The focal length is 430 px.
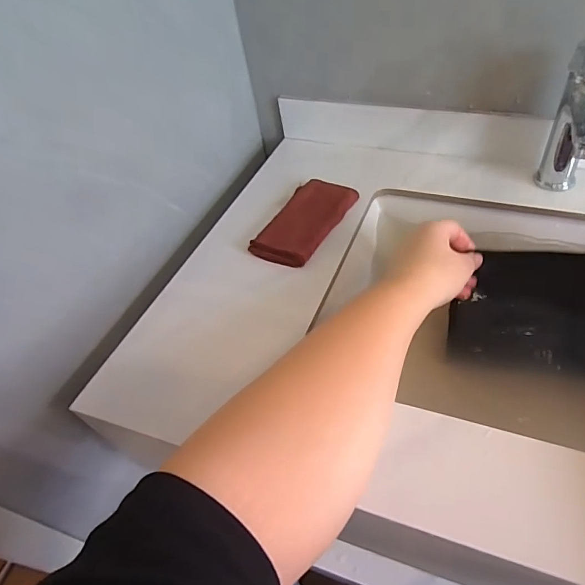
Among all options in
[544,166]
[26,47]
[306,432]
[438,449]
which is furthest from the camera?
[544,166]

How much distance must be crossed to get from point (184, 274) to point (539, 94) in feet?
1.568

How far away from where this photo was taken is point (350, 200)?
0.544m

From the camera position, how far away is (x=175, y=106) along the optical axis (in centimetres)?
50.9

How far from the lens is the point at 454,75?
0.529 metres

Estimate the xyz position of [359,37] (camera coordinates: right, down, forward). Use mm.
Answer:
(88, -327, 552)

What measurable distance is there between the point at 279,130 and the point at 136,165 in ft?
0.923

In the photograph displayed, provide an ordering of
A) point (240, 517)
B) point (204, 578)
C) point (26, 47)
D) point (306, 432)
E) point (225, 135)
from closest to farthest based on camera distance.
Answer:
point (204, 578)
point (240, 517)
point (306, 432)
point (26, 47)
point (225, 135)

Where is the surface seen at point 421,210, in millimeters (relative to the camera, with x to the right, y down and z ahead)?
(177, -111, 564)

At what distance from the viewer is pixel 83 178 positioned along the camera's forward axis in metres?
0.439

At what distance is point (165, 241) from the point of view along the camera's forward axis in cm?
55.1

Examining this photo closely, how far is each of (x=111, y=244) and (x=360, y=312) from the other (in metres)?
0.287

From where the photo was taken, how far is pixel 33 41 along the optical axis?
14.88 inches

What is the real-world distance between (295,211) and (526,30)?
1.086 ft

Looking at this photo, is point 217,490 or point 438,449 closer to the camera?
point 217,490

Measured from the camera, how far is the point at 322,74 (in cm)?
60.8

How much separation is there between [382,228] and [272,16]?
1.009 ft

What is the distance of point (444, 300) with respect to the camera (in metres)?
0.385

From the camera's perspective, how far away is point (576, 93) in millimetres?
427

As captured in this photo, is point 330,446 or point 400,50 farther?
point 400,50

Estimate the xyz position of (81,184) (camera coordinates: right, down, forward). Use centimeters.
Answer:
(-19.9, -10.3, 43.9)

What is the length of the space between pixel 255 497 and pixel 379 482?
10.9 centimetres
